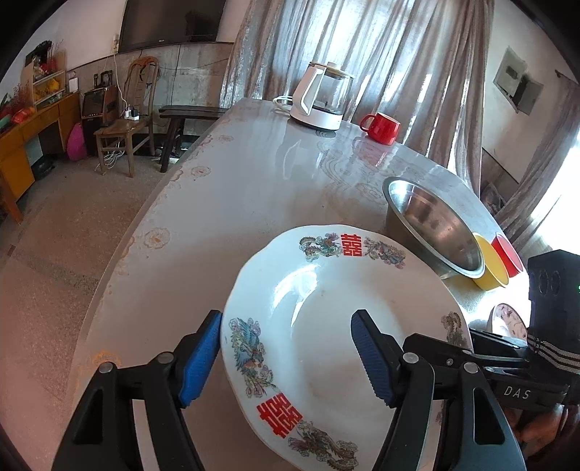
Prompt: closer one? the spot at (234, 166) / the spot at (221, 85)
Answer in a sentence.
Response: Looking at the spot at (234, 166) and the spot at (221, 85), what sits nearer the lens is the spot at (234, 166).

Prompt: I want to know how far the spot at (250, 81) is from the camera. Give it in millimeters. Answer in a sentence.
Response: The distance from the camera to the spot at (250, 81) is 1302 mm.

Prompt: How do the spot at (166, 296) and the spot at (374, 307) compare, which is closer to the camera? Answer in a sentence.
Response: Checking the spot at (166, 296) against the spot at (374, 307), the one with less depth is the spot at (166, 296).

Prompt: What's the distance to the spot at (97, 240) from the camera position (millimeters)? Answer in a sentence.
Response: The spot at (97, 240) lies at roughly 967 mm from the camera.

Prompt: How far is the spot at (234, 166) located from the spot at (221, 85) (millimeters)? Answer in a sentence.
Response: The 3D distance between the spot at (234, 166) and the spot at (221, 85) comes to 1676 mm.

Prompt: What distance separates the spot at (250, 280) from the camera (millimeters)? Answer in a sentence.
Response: The camera sees the spot at (250, 280) at a depth of 135 mm.

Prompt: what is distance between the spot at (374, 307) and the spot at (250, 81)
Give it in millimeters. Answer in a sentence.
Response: The distance separating the spot at (374, 307) and the spot at (250, 81) is roughly 1789 mm.

